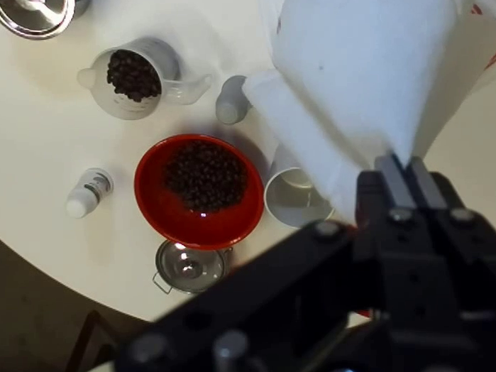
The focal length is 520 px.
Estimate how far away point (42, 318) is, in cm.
170.5
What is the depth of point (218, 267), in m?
0.69
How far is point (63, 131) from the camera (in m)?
0.69
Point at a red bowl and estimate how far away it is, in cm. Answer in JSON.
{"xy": [208, 231], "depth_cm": 66.5}
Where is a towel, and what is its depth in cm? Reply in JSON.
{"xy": [384, 50], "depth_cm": 16.8}
